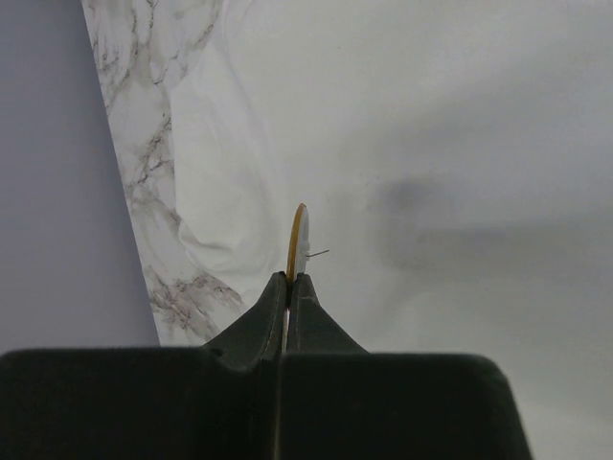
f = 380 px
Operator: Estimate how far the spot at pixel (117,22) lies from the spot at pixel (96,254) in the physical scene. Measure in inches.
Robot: about 10.3 inches
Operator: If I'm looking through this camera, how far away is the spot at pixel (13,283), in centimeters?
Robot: about 40.5 centimeters
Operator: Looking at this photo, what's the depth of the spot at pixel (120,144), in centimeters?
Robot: about 42.5 centimeters
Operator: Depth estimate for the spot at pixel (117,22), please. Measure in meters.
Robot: about 0.364 meters
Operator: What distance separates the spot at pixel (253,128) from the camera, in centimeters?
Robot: about 25.3 centimeters
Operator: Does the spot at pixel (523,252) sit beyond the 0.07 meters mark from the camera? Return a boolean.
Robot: true
